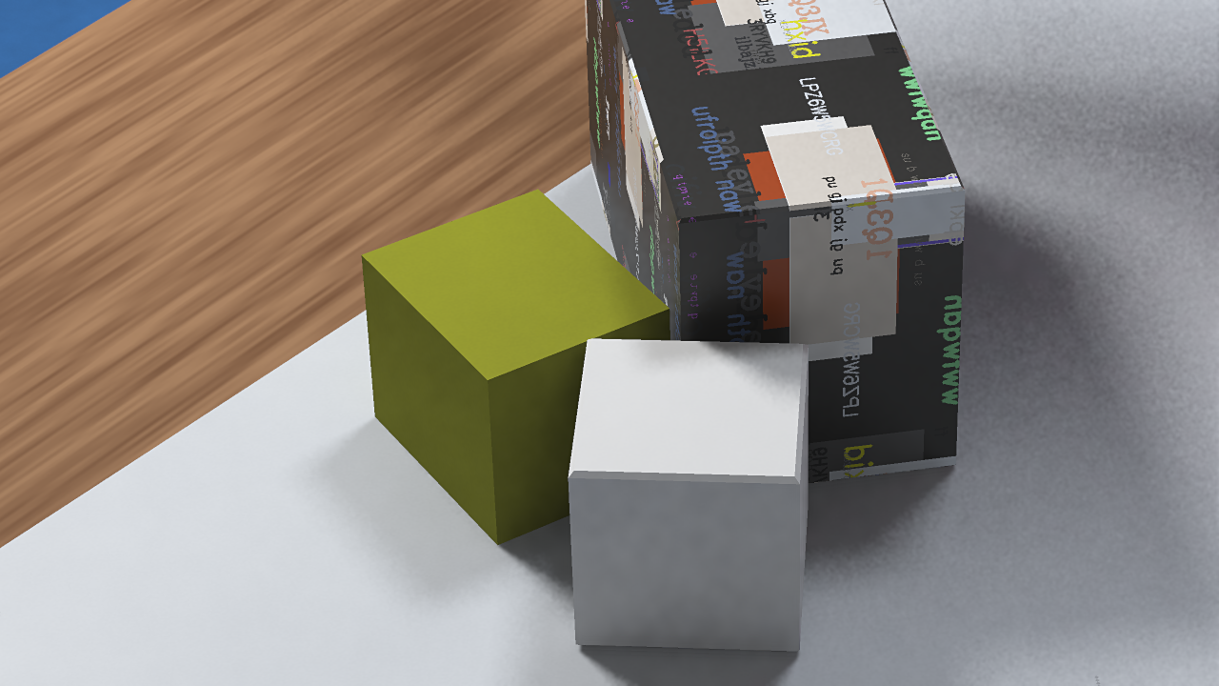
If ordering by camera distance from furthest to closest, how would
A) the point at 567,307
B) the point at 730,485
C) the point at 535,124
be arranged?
the point at 535,124
the point at 567,307
the point at 730,485

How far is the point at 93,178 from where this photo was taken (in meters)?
0.969

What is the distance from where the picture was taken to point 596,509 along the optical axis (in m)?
0.790

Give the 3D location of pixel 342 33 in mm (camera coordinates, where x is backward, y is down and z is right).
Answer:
(-1021, -83, -72)

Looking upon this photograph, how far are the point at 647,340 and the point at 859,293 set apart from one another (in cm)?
4.8

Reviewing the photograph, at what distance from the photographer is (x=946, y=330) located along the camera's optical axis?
0.836m

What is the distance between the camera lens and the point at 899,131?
832mm

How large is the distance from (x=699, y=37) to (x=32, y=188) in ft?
0.649

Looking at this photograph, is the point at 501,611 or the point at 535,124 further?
the point at 535,124

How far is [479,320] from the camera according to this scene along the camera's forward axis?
832mm

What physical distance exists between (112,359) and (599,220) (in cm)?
12.7

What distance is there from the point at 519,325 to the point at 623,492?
2.37 inches

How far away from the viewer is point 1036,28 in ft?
3.310

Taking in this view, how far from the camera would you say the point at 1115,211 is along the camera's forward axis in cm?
93.9

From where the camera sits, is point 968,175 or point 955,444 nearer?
point 955,444

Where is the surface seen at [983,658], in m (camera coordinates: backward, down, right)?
(-0.808, 0.067, 0.080)

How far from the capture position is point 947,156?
0.824 m
